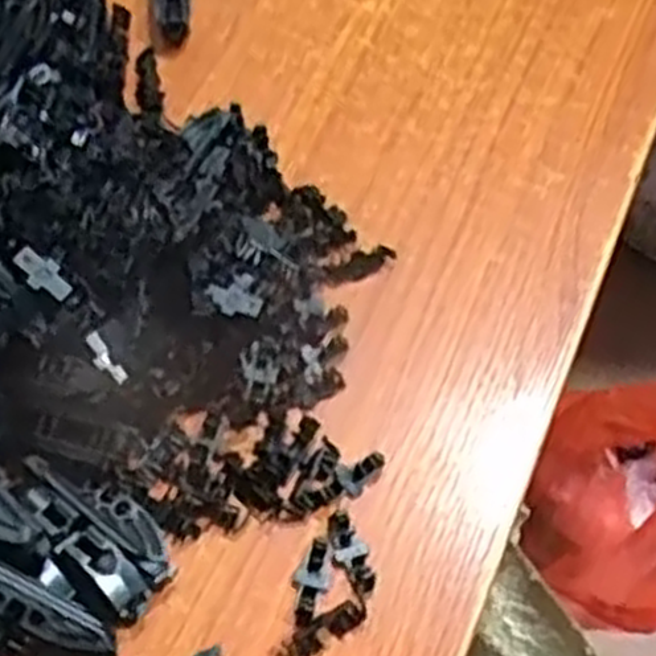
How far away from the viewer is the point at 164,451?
16.86 inches

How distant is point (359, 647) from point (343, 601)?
0.060ft

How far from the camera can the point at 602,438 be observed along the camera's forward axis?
0.926 meters

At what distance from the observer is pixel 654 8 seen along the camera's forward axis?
575 millimetres

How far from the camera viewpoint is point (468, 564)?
1.342 feet

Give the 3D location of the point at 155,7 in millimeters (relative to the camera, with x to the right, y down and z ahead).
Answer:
(-95, -176, 578)

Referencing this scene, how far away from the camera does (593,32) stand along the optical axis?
1.888 ft

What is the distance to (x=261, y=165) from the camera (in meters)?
0.512

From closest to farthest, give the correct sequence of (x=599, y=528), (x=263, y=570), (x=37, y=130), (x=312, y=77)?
(x=263, y=570) < (x=37, y=130) < (x=312, y=77) < (x=599, y=528)

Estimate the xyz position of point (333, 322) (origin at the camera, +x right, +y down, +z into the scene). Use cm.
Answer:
(0.3, -0.3, 46.3)

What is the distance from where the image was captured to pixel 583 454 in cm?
98.0

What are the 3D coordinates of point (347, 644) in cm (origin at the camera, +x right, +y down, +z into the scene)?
(0.7, 12.0, 38.8)

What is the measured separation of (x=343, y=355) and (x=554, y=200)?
133 mm

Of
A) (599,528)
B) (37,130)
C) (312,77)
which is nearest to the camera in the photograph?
(37,130)

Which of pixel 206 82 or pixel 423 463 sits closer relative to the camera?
pixel 423 463

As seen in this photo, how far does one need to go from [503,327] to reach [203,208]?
145 millimetres

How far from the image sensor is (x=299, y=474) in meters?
0.424

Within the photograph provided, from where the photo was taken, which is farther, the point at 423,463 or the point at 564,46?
the point at 564,46

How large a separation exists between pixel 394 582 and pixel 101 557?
11.3cm

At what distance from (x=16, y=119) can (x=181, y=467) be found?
187 mm

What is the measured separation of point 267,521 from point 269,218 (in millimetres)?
150

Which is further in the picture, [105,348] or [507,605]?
[507,605]

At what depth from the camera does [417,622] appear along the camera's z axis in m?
0.393
